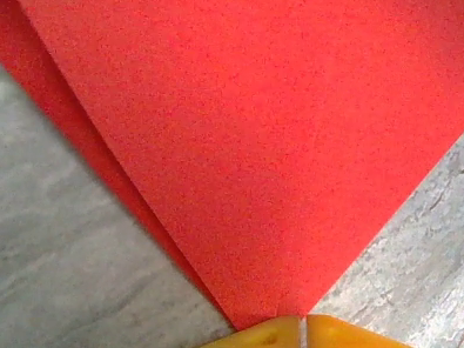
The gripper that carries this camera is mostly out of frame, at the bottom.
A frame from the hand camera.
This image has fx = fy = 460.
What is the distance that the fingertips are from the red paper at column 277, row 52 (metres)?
My estimate: 0.06 m.
